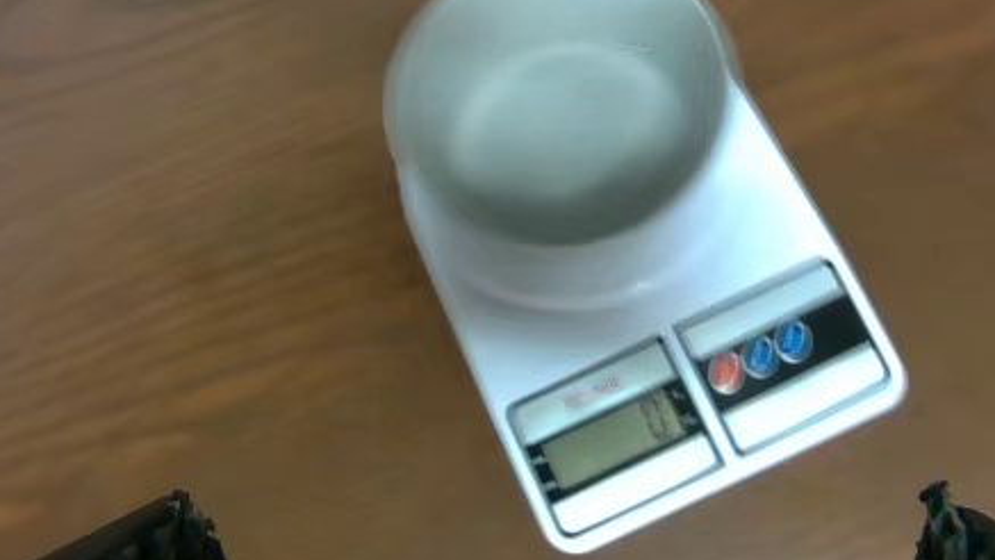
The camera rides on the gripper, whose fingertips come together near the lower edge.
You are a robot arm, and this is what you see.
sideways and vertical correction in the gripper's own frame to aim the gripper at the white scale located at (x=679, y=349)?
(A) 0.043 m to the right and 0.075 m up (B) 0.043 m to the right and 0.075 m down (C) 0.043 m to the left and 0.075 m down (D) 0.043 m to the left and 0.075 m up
B

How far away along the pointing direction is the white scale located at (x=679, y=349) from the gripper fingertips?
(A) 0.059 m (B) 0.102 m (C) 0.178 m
C

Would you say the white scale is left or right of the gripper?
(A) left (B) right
B

